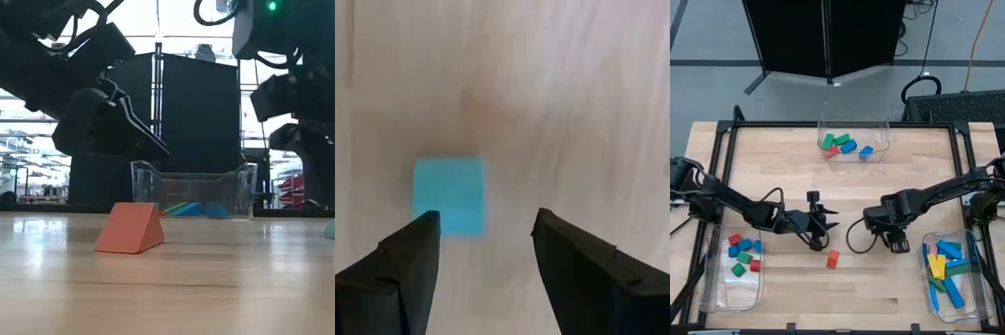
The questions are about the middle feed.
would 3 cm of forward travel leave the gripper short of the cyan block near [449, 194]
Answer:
nope
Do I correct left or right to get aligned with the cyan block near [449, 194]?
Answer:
Looks like left.
